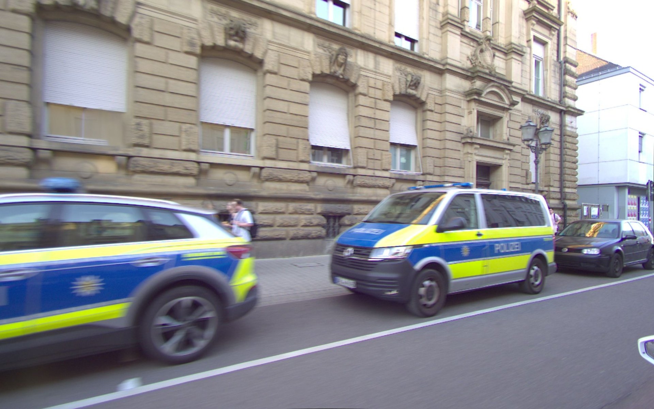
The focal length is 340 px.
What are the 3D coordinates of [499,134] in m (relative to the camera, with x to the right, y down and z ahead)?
(8.17, -3.36, 16.09)

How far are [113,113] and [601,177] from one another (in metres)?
30.7

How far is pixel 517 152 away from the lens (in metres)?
17.2

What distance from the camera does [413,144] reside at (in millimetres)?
14265

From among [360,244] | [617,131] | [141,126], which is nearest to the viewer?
[360,244]

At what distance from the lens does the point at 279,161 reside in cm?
1058

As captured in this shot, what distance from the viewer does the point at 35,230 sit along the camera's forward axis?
2.85 metres

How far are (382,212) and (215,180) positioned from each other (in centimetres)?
620

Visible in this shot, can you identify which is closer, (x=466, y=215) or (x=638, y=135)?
(x=466, y=215)

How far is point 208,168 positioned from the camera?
384 inches

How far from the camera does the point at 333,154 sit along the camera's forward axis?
12.5 meters

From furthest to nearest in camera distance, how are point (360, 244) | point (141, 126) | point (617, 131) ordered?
point (617, 131), point (141, 126), point (360, 244)

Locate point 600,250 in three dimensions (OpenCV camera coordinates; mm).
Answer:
(6756, 1040, 8380)

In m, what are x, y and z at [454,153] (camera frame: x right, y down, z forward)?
(5.43, -2.23, 14.56)

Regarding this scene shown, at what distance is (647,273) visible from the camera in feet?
28.2

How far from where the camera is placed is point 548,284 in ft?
23.6

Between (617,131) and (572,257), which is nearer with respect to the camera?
(572,257)

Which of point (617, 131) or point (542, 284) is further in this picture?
point (617, 131)

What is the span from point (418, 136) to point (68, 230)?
13.1m

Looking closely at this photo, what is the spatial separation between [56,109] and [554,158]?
2286 centimetres

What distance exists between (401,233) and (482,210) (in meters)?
1.74

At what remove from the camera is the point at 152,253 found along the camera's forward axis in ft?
10.6

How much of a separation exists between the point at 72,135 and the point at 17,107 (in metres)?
1.18
